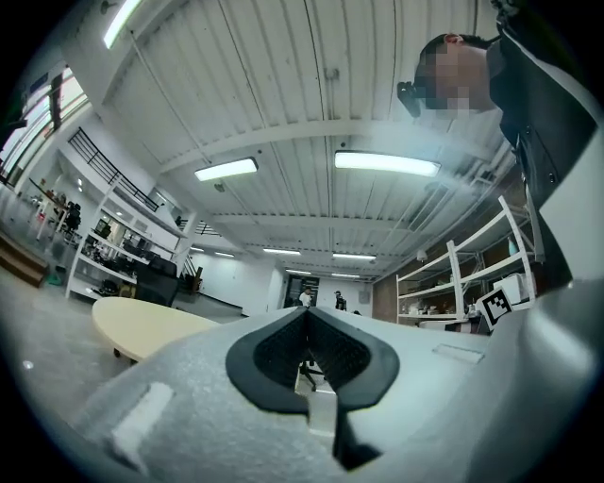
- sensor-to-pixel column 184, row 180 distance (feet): 8
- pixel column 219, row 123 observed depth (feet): 5
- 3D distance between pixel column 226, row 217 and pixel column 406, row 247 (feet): 17
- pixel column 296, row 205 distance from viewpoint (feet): 9
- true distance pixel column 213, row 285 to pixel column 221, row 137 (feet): 19
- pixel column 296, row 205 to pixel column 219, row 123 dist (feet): 6
